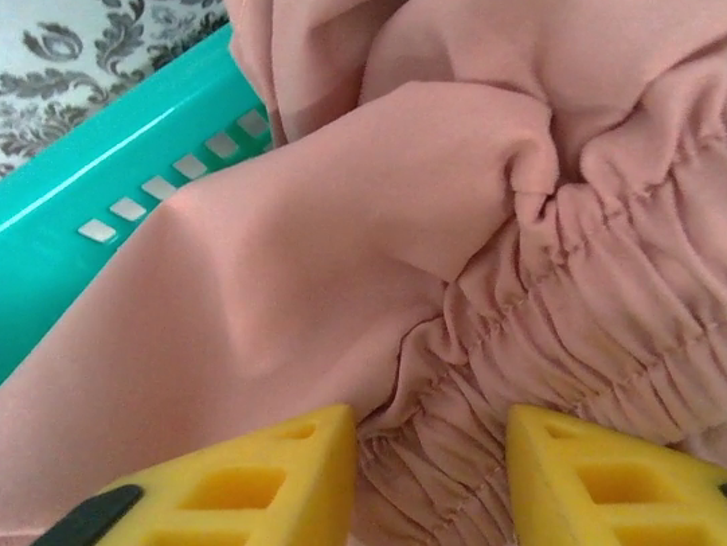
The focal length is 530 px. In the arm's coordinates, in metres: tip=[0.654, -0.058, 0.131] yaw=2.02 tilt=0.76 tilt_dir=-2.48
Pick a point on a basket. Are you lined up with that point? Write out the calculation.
Basket: pixel (194, 120)
Where the gripper would land if lowered straight down: (436, 428)
Gap right in the picture ~ -0.061 m
Gap up in the picture ~ 0.072 m
Picture right, in the arm's axes = (cos(yaw), sin(yaw)) = (cos(2.02), sin(2.02)) = (-0.434, 0.901)
Picture up, in the arm's axes = (-sin(yaw), cos(yaw)) = (-0.901, -0.434)
Move = gap right * picture right + gap up * picture up = -0.061 * (-0.434, 0.901) + 0.072 * (-0.901, -0.434) = (-0.038, -0.086) m
Target = tip + move = (0.654, -0.058) + (-0.038, -0.086) = (0.616, -0.144) m
Length of the move = sqrt((-0.038)**2 + (-0.086)**2) = 0.094 m
Lined up (within 0.02 m)? 0.094 >= 0.02, so no
